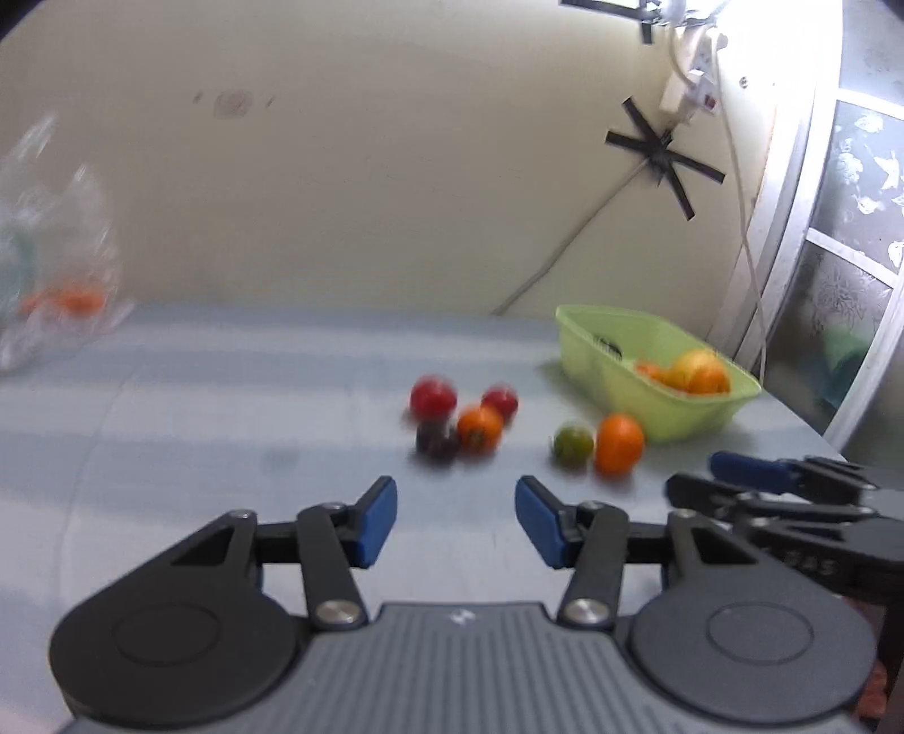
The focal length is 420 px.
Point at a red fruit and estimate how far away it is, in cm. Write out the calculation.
Location: (434, 398)
Edge pixels: (410, 398), (456, 398)
Span in pixels = 456 - 410 = 46 px
Real span ~ 2.9 cm
Distance = focal length * real span / span in pixels = 420 * 2.9 / 46 = 26.5 cm
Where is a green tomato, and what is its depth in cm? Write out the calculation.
Location: (572, 444)
Edge pixels: (552, 446), (594, 446)
Span in pixels = 594 - 552 = 42 px
Real span ~ 2.7 cm
Distance = focal length * real span / span in pixels = 420 * 2.7 / 42 = 27.0 cm
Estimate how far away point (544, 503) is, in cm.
11.3
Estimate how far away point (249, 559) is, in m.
0.07
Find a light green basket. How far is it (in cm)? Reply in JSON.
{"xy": [666, 414], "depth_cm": 27.9}
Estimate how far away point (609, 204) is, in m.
0.47
